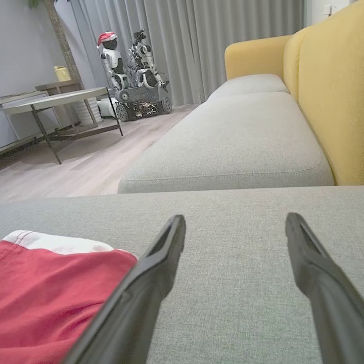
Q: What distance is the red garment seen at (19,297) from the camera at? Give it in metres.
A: About 0.227 metres
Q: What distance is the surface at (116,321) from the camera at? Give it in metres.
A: About 0.063 metres
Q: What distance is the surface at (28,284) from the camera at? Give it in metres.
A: About 0.237 metres
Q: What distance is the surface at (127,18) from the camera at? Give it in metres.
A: About 3.640 metres
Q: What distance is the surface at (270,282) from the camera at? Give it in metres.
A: About 0.220 metres
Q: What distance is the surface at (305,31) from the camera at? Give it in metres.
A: About 1.334 metres
